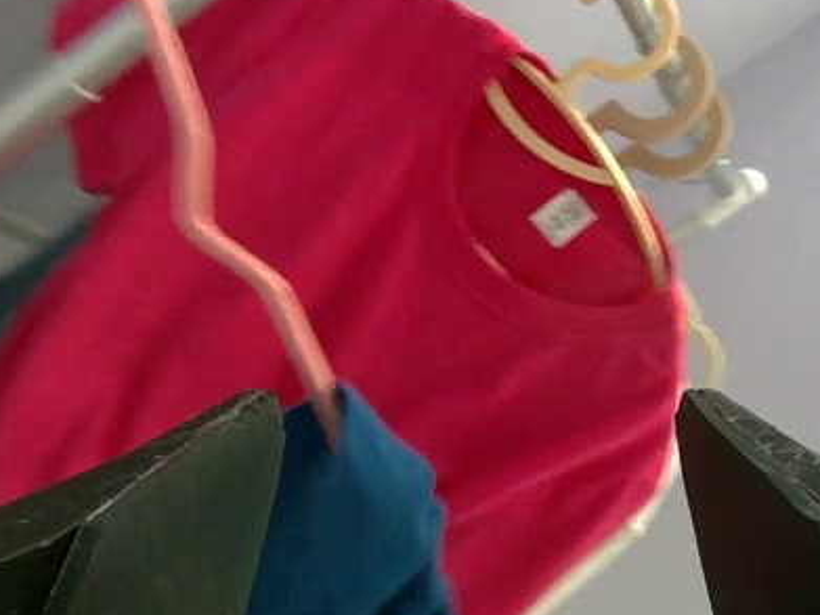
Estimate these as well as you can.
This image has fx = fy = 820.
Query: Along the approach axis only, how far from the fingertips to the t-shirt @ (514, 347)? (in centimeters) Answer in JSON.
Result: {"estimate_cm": 22.2}
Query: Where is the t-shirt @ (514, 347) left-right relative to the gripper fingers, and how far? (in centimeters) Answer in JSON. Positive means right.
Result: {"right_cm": 1.0}
